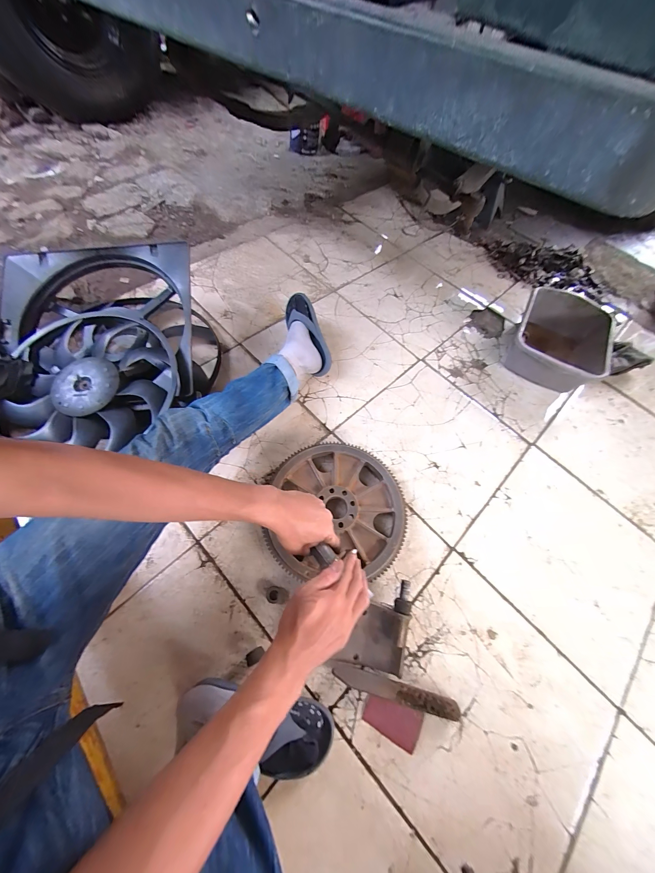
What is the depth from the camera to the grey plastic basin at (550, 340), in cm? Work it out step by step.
Edges: (516, 327), (609, 373)
True span parallel to the image plane ≈ 33.3 cm
Apparent span = √((609 − 516)² + (373 − 327)²) = 104 px
Focal length ≈ 280 px
Distance = focal length × true span / apparent span = 280 × 33.3 / 104 = 89.7 cm
